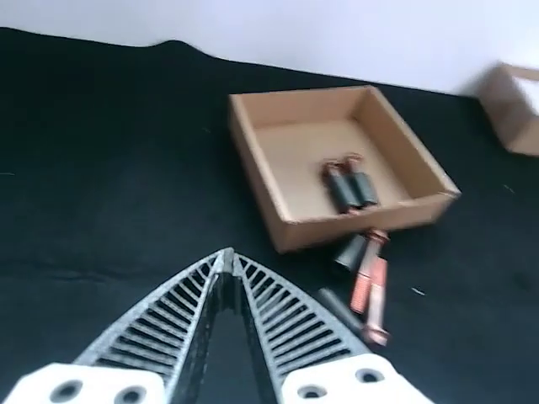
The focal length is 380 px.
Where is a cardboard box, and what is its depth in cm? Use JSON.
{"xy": [285, 130], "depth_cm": 35.8}
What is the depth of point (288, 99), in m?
0.350
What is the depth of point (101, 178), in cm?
28.0
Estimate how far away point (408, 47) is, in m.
0.438
